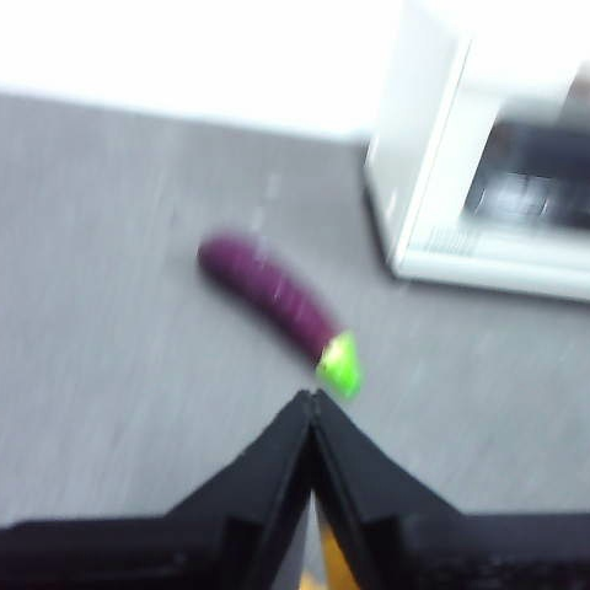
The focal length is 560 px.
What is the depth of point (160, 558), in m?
0.05
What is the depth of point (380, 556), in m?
0.06
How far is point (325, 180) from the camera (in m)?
0.64
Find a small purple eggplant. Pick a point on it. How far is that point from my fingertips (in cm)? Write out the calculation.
Where the fingertips would meet: pixel (314, 429), depth ~ 12.3 cm
Small purple eggplant: pixel (273, 296), depth ~ 37.7 cm
Ahead = object depth - fingertip depth = 37.7 - 12.3 = 25.4 cm
Right of the fingertips ~ -2.6 cm
Down from the fingertips ~ -2.9 cm
Distance = sqrt(ahead**2 + right**2 + down**2) = sqrt(25.4**2 + (-2.6)**2 + (-2.9)**2) = 25.7 cm
